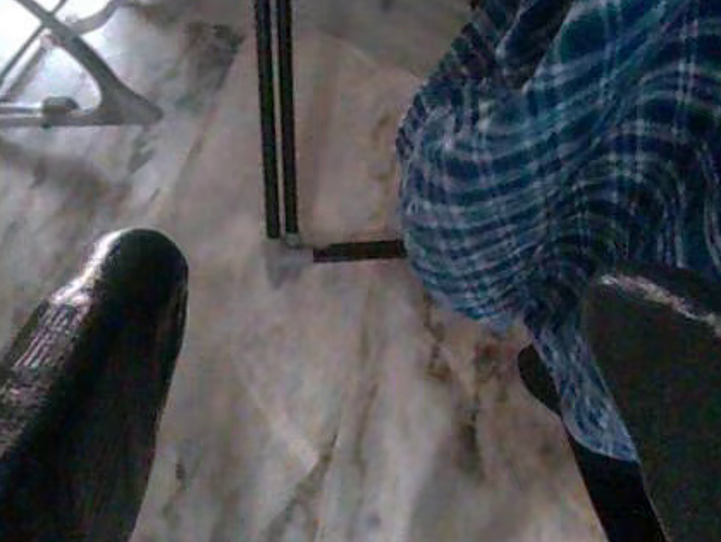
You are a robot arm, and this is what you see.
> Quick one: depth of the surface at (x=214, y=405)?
76.9 cm
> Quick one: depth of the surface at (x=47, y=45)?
107.5 cm
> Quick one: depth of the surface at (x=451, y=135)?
25.0 cm
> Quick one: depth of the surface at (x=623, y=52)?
19.5 cm
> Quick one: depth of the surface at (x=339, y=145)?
101.6 cm
